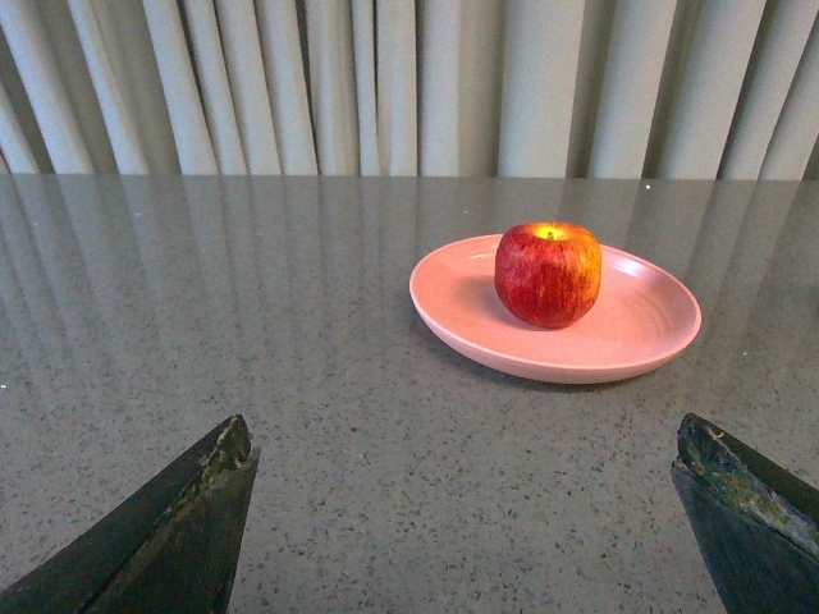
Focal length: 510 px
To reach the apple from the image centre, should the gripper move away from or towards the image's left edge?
away from
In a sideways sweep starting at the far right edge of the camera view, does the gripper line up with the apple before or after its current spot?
before
